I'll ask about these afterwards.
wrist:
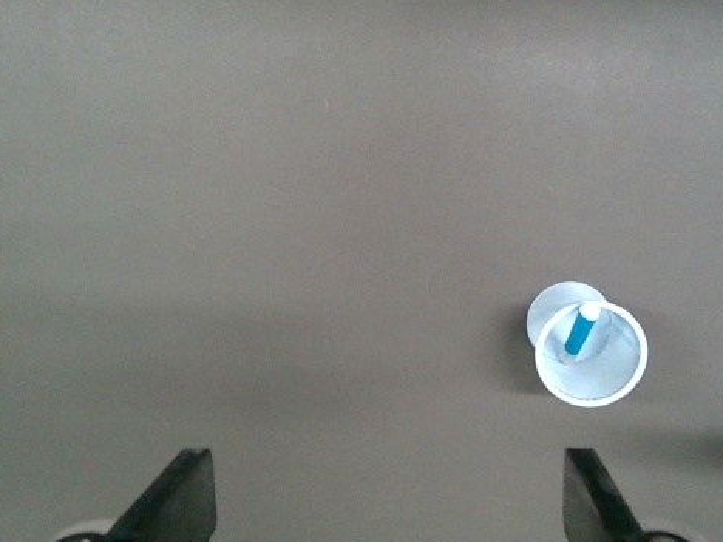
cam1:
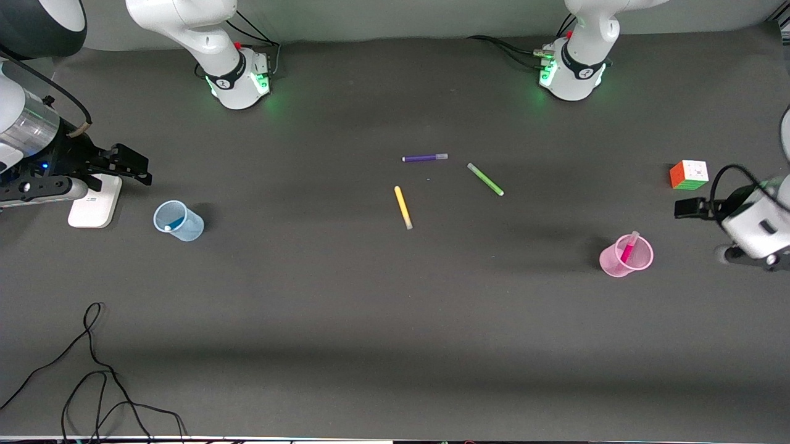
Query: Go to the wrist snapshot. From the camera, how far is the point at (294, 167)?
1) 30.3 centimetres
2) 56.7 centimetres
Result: 2)
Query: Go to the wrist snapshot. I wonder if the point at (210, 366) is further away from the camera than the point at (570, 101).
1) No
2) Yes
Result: 2)
